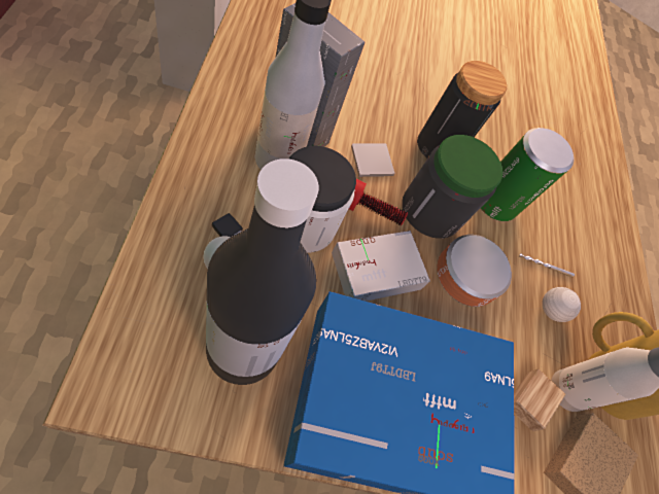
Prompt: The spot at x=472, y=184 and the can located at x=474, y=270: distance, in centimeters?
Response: Approximately 10.5 cm.

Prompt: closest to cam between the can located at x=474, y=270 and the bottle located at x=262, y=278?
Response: The nearer one is the bottle.

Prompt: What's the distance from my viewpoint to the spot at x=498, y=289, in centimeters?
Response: That's 55.4 cm.

